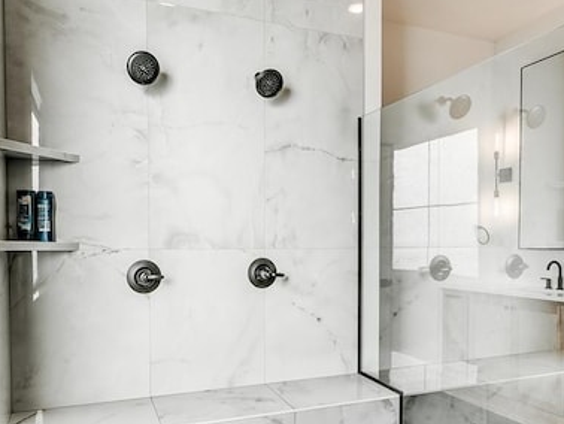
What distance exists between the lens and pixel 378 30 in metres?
2.67

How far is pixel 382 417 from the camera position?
7.08 ft

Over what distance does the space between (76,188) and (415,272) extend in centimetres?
156

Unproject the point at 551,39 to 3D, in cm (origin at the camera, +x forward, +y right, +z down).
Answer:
(168, 90, -57)

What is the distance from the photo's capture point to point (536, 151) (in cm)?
168

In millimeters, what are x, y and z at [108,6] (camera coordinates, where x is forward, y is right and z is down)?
(2148, -744, -871)

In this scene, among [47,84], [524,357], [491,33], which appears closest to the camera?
[524,357]

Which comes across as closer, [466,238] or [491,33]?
[466,238]

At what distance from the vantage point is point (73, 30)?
2.09m

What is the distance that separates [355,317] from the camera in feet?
8.34

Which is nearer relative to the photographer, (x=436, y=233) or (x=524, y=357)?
(x=524, y=357)

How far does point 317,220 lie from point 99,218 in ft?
3.43

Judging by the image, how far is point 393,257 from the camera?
7.99 feet

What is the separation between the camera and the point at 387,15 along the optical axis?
12.2 feet

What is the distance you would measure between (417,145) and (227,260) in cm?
103

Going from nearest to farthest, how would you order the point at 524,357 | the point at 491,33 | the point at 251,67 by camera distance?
the point at 524,357
the point at 251,67
the point at 491,33

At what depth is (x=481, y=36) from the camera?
13.2 feet

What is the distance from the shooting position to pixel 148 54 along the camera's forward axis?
2.12m

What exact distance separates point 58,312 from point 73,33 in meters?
1.16

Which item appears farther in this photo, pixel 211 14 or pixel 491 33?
pixel 491 33

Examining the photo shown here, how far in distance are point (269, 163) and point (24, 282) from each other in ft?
3.93

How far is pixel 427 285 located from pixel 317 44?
4.34ft

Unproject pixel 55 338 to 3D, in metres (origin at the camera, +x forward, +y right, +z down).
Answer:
(1.98, -0.94, 0.53)
